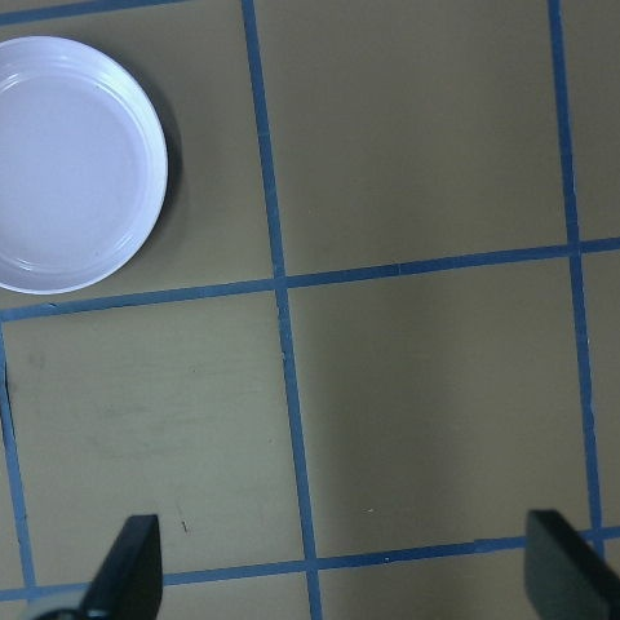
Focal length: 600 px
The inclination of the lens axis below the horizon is 87°.
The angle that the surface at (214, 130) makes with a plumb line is 90°.
